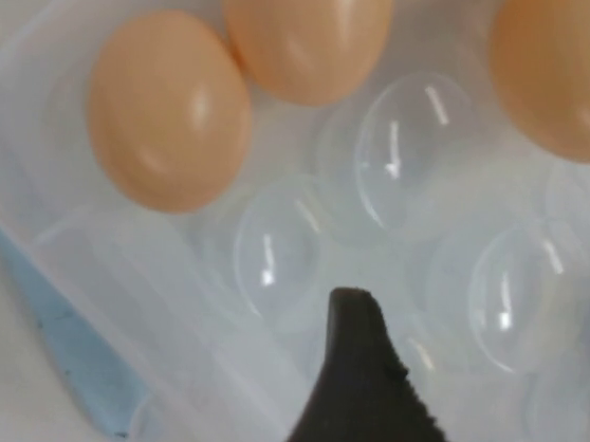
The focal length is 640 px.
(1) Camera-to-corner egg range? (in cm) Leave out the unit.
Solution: 14.9
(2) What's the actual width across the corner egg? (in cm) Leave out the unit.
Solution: 4.1
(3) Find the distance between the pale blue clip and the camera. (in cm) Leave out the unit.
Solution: 21.2
